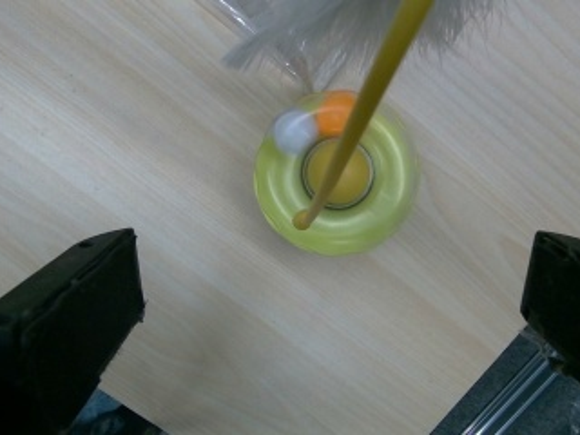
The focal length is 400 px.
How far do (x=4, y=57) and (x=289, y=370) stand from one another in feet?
0.880

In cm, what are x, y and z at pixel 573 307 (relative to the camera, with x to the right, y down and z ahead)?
(5.4, 1.7, 7.3)

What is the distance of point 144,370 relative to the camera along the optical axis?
0.272 m

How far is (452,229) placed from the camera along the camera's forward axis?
26.2 centimetres

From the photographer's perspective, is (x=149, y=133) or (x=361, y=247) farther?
(x=149, y=133)

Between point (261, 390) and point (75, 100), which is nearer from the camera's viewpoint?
point (75, 100)

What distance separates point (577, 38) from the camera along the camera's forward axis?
0.246 m

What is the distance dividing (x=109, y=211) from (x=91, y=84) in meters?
0.079

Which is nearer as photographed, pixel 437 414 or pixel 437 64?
pixel 437 64

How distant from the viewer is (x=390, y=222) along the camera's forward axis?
21.3cm

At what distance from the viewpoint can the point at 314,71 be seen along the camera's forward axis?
0.799 ft

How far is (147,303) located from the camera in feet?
0.866

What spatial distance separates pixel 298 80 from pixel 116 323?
20.0 cm

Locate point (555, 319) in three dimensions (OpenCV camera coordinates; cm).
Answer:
(5.4, 2.1, 7.8)

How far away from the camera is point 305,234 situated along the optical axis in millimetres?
211

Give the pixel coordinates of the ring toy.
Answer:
[394,183]

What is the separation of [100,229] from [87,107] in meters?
0.076

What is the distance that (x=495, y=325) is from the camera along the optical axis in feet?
0.900
